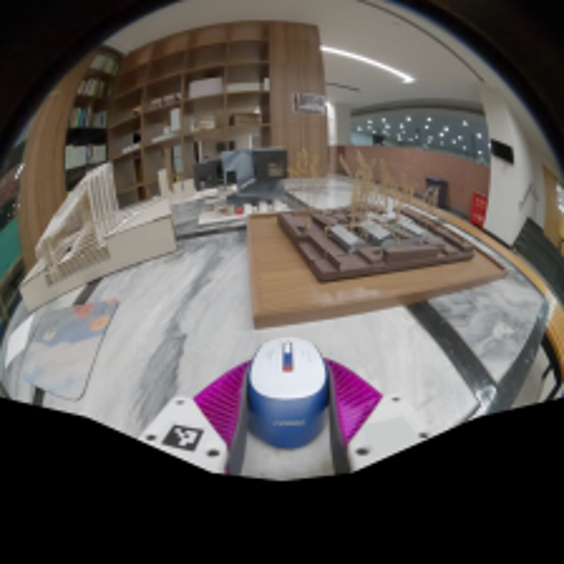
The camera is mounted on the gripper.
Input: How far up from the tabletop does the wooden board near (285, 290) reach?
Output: 21 millimeters
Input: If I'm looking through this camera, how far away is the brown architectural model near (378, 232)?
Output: 368 millimeters
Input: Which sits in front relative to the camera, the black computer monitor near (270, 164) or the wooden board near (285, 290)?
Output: the wooden board
